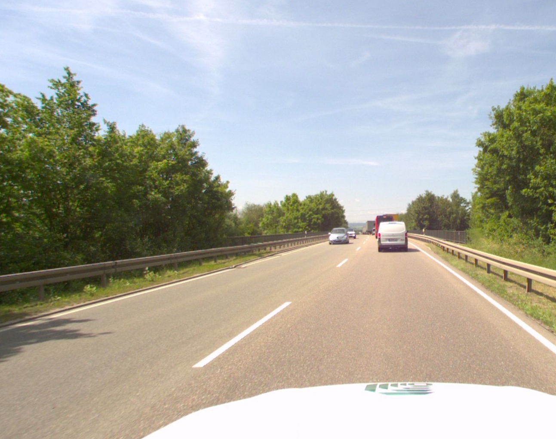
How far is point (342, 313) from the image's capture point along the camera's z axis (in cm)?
735

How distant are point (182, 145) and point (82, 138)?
733cm

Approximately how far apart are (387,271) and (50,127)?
1303 cm

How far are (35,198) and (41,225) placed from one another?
11.7 feet

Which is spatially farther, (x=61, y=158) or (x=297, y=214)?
(x=297, y=214)

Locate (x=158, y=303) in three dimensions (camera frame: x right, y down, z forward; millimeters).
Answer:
(-2383, 1799, 9982)

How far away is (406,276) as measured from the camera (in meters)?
12.2

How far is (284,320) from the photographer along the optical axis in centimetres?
714

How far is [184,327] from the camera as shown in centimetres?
734

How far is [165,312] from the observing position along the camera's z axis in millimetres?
8877

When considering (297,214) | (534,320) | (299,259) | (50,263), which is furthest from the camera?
(297,214)

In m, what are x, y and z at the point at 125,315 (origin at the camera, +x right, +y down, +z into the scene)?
(-2.67, 1.79, 8.90)

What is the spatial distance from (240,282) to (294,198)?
65.8 m

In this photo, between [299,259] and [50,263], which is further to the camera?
[299,259]

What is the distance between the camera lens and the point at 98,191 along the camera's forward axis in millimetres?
18439

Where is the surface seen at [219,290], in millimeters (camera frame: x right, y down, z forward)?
(-1354, 1818, 11635)

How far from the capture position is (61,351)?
254 inches

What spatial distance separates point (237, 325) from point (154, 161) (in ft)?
67.0

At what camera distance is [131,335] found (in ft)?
22.7

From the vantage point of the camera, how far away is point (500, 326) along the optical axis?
566cm

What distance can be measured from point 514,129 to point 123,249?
16.1 m

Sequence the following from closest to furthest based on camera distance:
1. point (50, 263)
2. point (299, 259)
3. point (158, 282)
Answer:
point (158, 282) < point (50, 263) < point (299, 259)

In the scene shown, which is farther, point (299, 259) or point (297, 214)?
point (297, 214)
